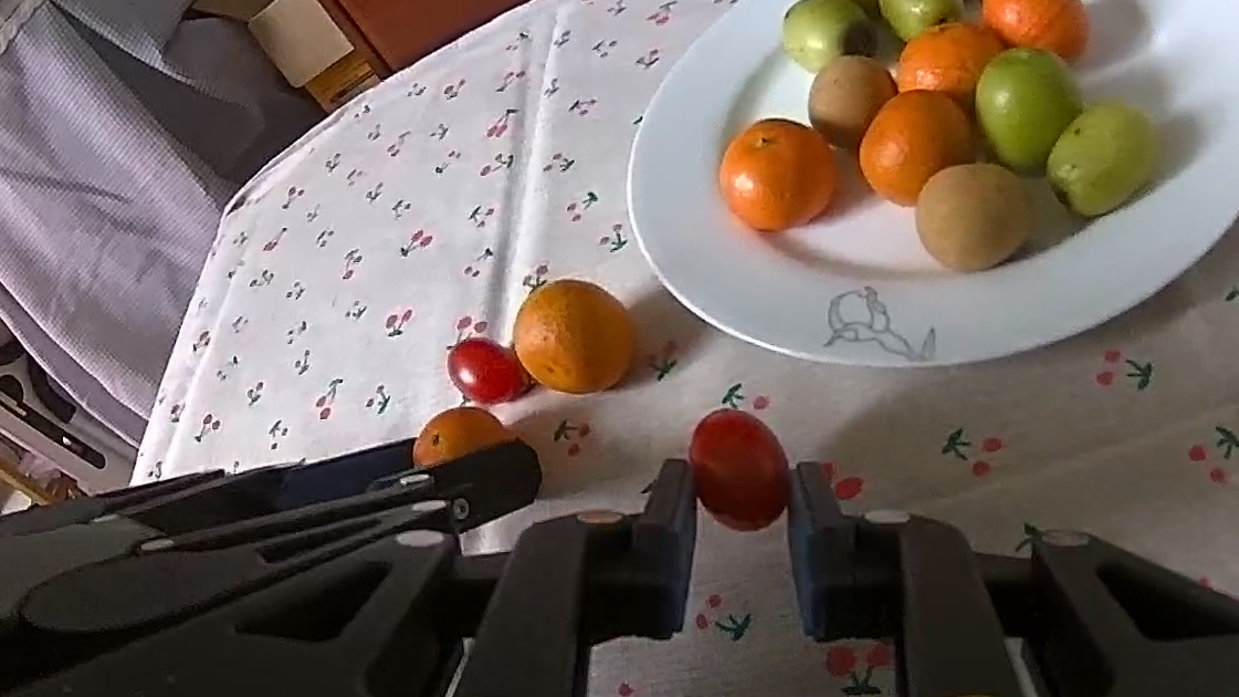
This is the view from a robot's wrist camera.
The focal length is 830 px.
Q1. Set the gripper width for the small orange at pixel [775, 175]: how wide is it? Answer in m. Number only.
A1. 0.033

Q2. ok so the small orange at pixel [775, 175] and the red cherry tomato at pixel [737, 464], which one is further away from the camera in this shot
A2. small orange

